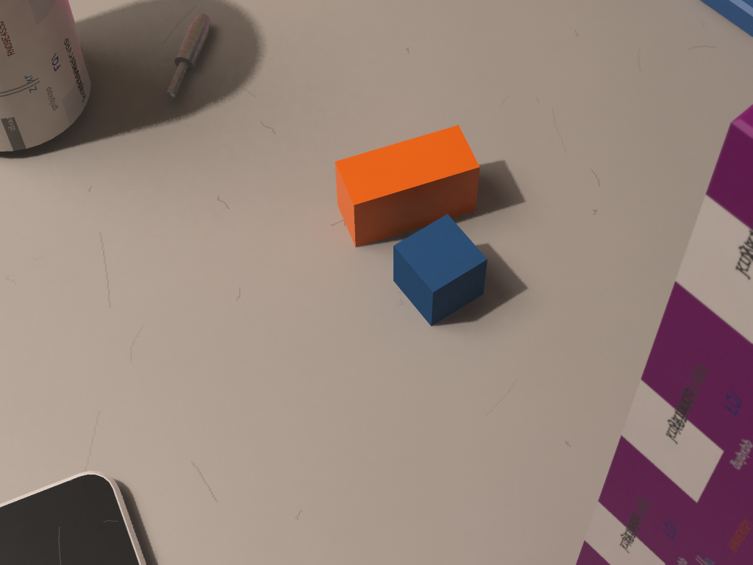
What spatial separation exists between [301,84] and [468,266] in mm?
126

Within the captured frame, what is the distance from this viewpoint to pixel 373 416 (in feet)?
1.528

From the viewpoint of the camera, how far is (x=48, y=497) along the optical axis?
1.450 ft

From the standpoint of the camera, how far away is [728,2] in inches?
21.82

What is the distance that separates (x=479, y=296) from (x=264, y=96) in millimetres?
129

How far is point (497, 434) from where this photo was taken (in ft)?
1.515

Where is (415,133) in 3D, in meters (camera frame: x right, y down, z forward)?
(0.016, -0.060, 0.532)

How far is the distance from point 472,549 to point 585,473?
48 mm

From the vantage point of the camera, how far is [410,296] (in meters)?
0.488

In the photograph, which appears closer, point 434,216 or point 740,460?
point 740,460

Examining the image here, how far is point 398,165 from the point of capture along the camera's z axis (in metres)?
0.489

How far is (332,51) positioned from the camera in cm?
55.6

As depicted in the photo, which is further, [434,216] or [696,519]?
[434,216]

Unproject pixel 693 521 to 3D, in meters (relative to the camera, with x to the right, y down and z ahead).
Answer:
(0.064, 0.048, 0.265)

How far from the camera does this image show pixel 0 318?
0.488 metres

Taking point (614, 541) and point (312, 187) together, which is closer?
point (614, 541)

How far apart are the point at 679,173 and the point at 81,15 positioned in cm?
26.2
